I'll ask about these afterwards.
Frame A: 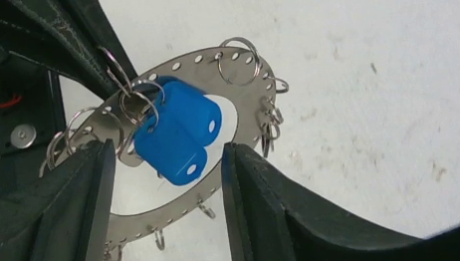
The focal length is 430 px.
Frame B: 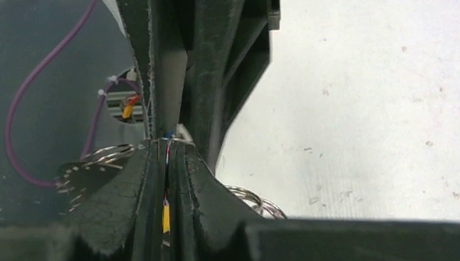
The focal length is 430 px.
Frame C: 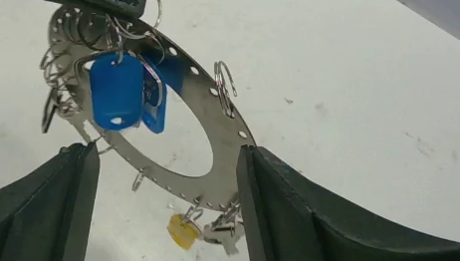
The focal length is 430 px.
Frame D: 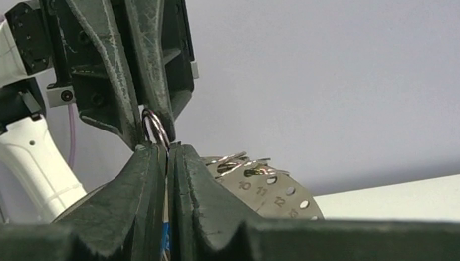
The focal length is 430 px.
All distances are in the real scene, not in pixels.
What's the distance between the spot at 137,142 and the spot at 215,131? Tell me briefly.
Around 61.3 centimeters.
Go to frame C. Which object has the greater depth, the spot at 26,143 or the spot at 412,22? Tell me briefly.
Looks like the spot at 412,22.
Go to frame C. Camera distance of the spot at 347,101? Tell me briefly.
Approximately 54.0 centimeters.
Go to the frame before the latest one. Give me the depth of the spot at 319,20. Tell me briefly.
The spot at 319,20 sits about 61.7 centimeters away.
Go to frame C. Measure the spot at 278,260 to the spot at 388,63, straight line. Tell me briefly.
Close to 53.7 centimeters.
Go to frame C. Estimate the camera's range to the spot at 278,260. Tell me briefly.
About 10.3 centimeters from the camera.
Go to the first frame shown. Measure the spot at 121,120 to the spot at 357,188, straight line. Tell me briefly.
Around 32.4 centimeters.
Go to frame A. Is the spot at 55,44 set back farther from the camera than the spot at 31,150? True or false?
False
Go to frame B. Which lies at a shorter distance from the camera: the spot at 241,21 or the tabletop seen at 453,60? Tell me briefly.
The nearer one is the spot at 241,21.
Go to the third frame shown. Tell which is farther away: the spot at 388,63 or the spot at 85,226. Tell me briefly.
It's the spot at 388,63.
